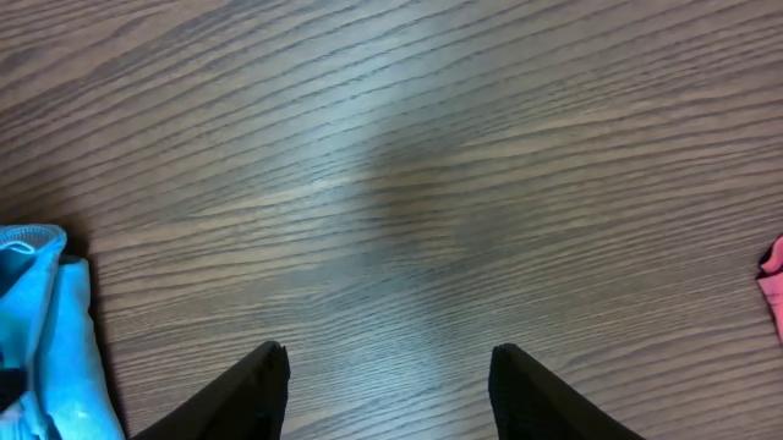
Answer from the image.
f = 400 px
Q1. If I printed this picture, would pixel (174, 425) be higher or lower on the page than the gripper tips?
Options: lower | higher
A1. lower

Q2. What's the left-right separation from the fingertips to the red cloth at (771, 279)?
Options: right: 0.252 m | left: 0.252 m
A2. right: 0.252 m

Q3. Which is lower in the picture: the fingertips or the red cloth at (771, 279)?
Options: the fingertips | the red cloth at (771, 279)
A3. the fingertips

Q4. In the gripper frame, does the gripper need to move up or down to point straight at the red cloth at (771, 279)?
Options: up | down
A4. down

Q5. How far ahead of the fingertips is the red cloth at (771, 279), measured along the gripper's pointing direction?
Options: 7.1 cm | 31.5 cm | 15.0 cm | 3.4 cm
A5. 15.0 cm

